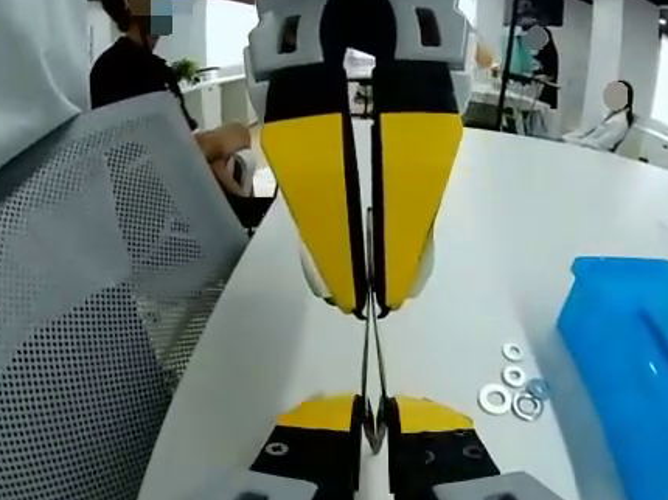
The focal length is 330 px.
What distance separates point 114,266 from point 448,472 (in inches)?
9.31

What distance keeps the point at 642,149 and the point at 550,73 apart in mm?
1944

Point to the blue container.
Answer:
(665, 379)

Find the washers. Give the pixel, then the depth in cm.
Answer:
[511,381], 15.8 cm

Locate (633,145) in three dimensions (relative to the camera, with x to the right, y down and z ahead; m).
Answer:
(3.225, -1.182, 2.340)

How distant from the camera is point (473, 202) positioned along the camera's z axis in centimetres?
35.7

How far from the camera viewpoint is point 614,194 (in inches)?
15.73

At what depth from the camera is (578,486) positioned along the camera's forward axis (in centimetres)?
9.4

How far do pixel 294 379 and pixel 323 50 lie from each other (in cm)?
15.8

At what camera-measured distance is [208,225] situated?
0.275 m

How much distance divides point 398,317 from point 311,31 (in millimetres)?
175

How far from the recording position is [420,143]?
0.235 ft

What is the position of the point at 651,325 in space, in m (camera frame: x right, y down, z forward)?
(0.251, 0.063, 0.165)

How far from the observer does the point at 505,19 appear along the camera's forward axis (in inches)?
58.46

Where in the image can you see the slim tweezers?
[370, 367]

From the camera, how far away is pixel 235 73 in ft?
13.289

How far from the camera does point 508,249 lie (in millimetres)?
274

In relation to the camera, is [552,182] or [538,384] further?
[552,182]

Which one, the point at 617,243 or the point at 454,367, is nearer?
the point at 454,367

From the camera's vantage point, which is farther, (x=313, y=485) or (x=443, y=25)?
(x=443, y=25)
